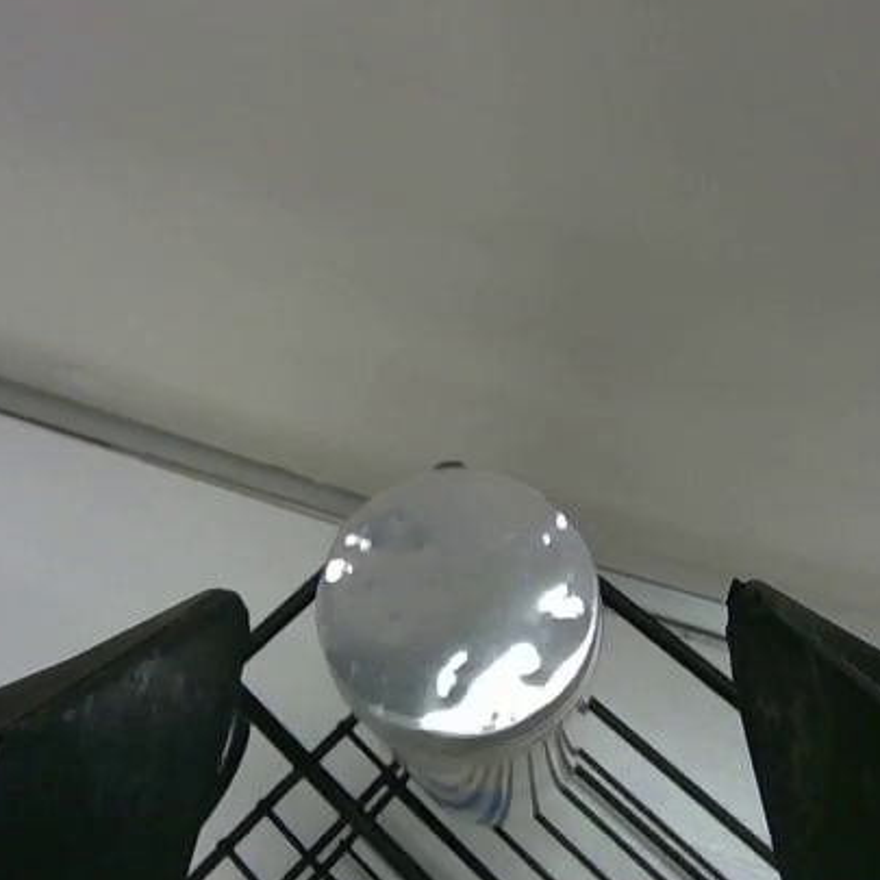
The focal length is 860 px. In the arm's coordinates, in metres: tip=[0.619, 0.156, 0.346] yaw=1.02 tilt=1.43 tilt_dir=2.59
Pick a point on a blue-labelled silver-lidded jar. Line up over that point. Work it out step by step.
Blue-labelled silver-lidded jar: pixel (459, 605)
Where the gripper would land: (489, 644)
Offset right in the picture ≈ -0.006 m
Offset up in the picture ≈ 0.008 m
Picture right, in the arm's axes = (cos(yaw), sin(yaw)) = (cos(1.02), sin(1.02)) = (0.523, 0.852)
Picture up, in the arm's axes = (-sin(yaw), cos(yaw)) = (-0.852, 0.523)
Move = offset right × picture right + offset up × picture up = -0.006 × (0.523, 0.852) + 0.008 × (-0.852, 0.523) = (-0.010, -0.001) m
New position = tip + move = (0.619, 0.156) + (-0.010, -0.001) = (0.609, 0.155) m
Distance to move = √((-0.010)² + (-0.001)²) = 0.010 m
Lined up to begin with (within 0.02 m)? 0.010 < 0.02, so yes
